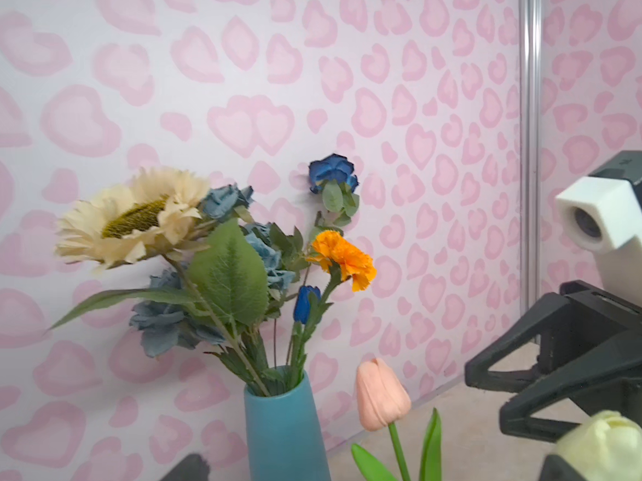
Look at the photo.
If you traced a finger across the picture starting from its left side, would it hit the pink tulip seen at (384, 403) after the blue vase? yes
A gripper sweeps horizontally across the image from the left edge to the right edge. Which does it pass first, the pink tulip seen at (384, 403) or the blue vase? the blue vase
